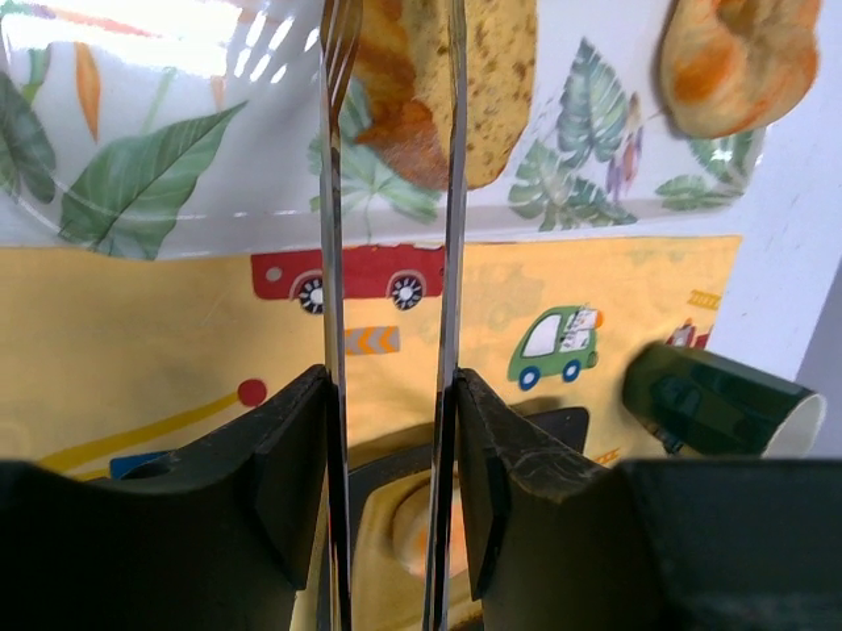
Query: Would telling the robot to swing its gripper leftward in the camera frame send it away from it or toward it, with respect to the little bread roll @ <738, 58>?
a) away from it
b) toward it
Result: a
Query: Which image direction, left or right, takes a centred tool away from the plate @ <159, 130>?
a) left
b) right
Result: b
